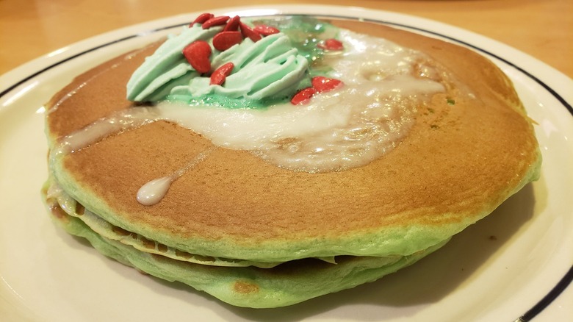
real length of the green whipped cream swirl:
61 millimetres
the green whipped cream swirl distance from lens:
229 millimetres
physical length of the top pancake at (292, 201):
141 millimetres
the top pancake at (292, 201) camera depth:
193 millimetres
